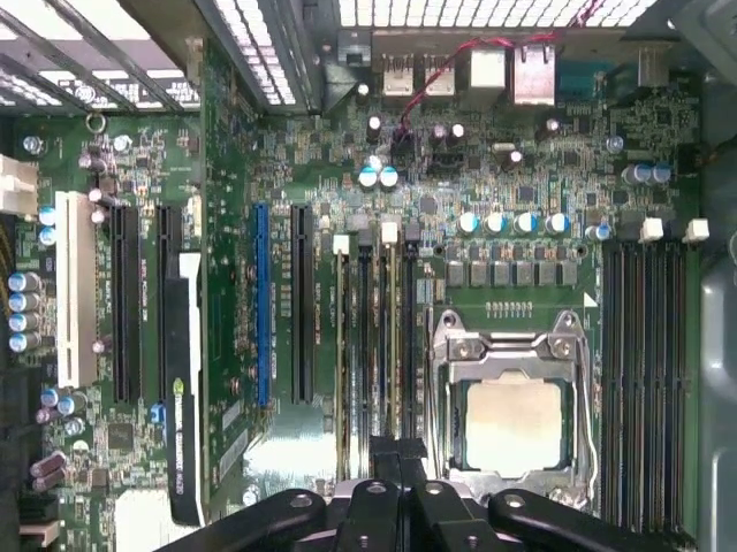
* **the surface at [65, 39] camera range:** 0.15m
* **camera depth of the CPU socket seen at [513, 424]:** 0.21m
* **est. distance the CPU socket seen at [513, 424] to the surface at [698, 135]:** 0.16m
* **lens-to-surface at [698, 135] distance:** 0.21m
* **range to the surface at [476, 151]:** 0.21m
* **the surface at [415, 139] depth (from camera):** 0.21m
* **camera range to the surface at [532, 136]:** 0.21m
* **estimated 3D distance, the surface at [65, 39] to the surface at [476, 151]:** 0.16m
